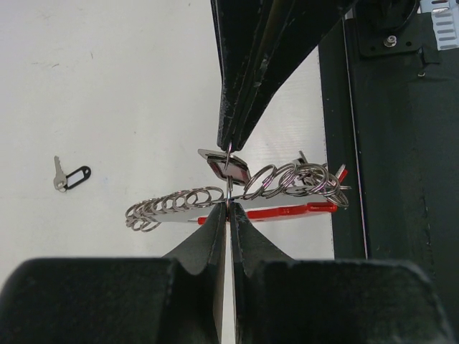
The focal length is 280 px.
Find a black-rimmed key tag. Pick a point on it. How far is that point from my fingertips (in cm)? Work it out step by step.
Where the fingertips would meet: pixel (228, 208), depth ≈ 14.9 cm
Black-rimmed key tag: pixel (80, 175), depth ≈ 40.5 cm
Ahead = object depth - fingertip depth = 40.5 - 14.9 = 25.6 cm
Right of the fingertips ≈ -21.6 cm
Down from the fingertips ≈ -1.9 cm
Distance = sqrt(ahead^2 + right^2 + down^2) = sqrt(25.6^2 + (-21.6)^2 + (-1.9)^2) = 33.5 cm
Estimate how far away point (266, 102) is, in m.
0.108
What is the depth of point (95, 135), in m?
0.415
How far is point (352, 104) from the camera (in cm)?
35.0
